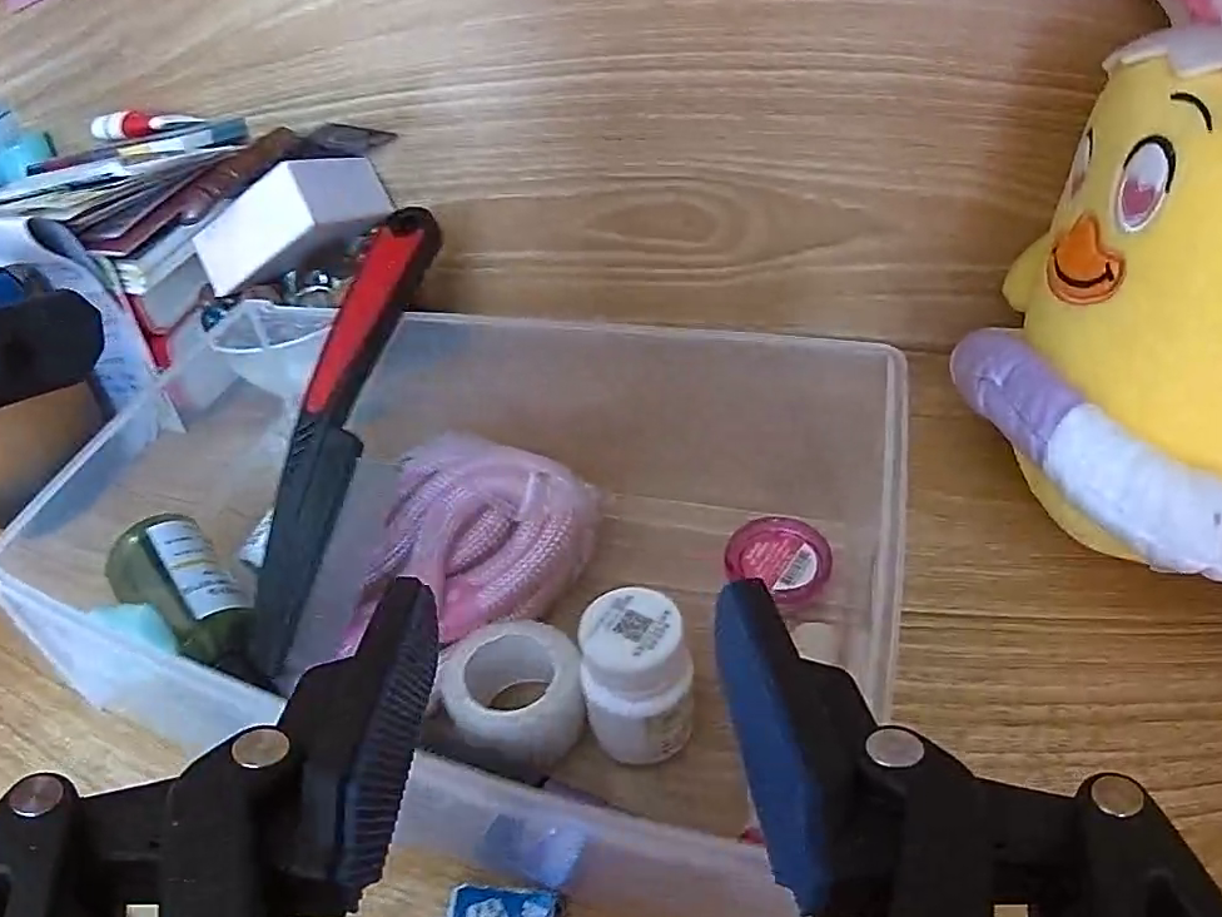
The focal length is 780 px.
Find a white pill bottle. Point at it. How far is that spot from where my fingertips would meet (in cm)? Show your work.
Where the fingertips would meet: at (576, 625), depth: about 12.9 cm
White pill bottle: at (639, 672), depth: about 17.6 cm
Ahead = object depth - fingertip depth = 17.6 - 12.9 = 4.7 cm
Right of the fingertips: about 1.5 cm
Down from the fingertips: about 2.5 cm
Total distance = sqrt(ahead^2 + right^2 + down^2) = sqrt(4.7^2 + 1.5^2 + 2.5^2) = 5.5 cm
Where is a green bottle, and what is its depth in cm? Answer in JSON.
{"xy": [179, 584], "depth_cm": 21.8}
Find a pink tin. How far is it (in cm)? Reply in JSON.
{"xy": [780, 553], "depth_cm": 24.2}
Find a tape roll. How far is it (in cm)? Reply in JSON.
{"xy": [511, 690], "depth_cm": 21.3}
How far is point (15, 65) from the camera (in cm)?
40.0
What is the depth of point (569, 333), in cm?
25.7
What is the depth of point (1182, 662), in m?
0.186
